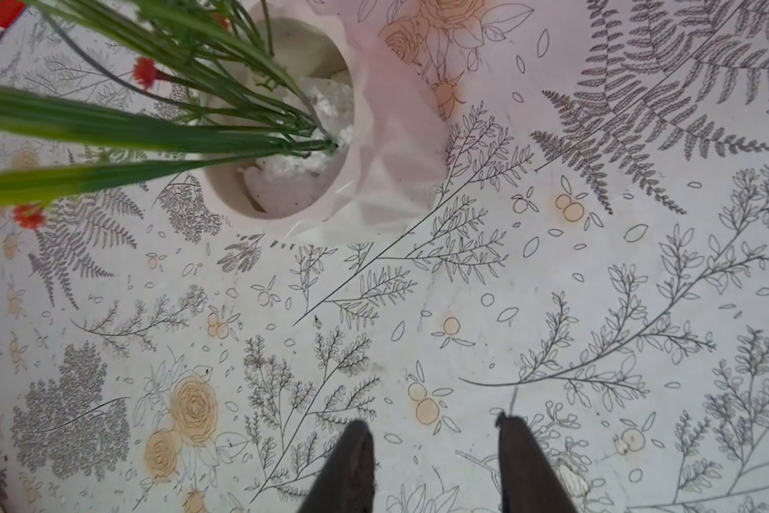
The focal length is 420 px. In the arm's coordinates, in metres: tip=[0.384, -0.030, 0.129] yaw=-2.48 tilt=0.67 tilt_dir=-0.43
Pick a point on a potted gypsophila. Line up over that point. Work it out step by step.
Potted gypsophila: at (308, 125)
Going straight down, the gripper lands at: (517, 350)
Offset right in the picture ~ -0.068 m
Offset up in the picture ~ 0.088 m
Picture right, in the arm's axes = (cos(yaw), sin(yaw)) = (cos(-2.48), sin(-2.48)) = (-0.789, -0.614)
Picture up, in the arm's axes = (-sin(yaw), cos(yaw)) = (0.614, -0.789)
Move = offset right * picture right + offset up * picture up = -0.068 * (-0.789, -0.614) + 0.088 * (0.614, -0.789) = (0.108, -0.028) m
New position = tip + move = (0.384, -0.030) + (0.108, -0.028) = (0.492, -0.058) m
Length of the move = sqrt(0.108**2 + (-0.028)**2) = 0.112 m
Lined up to begin with (within 0.02 m)? 0.112 >= 0.02, so no
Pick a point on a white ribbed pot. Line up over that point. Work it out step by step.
White ribbed pot: at (379, 196)
Going straight down, the gripper lands at: (517, 350)
Offset right in the picture ~ -0.041 m
Offset up in the picture ~ 0.063 m
Picture right, in the arm's axes = (cos(yaw), sin(yaw)) = (cos(-2.48), sin(-2.48)) = (-0.789, -0.614)
Picture up, in the arm's axes = (-sin(yaw), cos(yaw)) = (0.614, -0.789)
Move = offset right * picture right + offset up * picture up = -0.041 * (-0.789, -0.614) + 0.063 * (0.614, -0.789) = (0.071, -0.025) m
New position = tip + move = (0.384, -0.030) + (0.071, -0.025) = (0.455, -0.055) m
Length of the move = sqrt(0.071**2 + (-0.025)**2) = 0.075 m
Lined up to begin with (within 0.02 m)? 0.075 >= 0.02, so no
